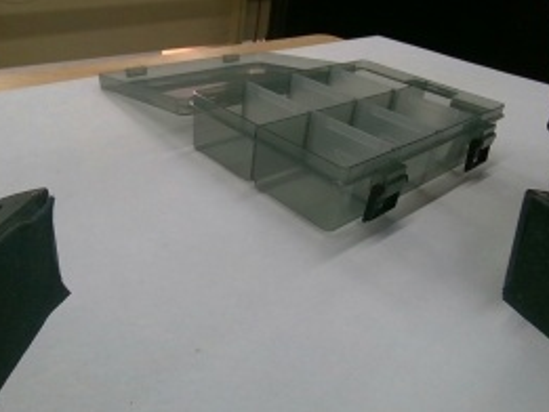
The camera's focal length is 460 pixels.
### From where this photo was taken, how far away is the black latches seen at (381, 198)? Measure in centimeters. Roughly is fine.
26 cm

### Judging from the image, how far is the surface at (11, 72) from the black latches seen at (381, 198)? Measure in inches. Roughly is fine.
62 in

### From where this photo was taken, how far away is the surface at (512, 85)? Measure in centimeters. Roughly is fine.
56 cm

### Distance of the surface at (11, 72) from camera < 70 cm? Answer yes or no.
no

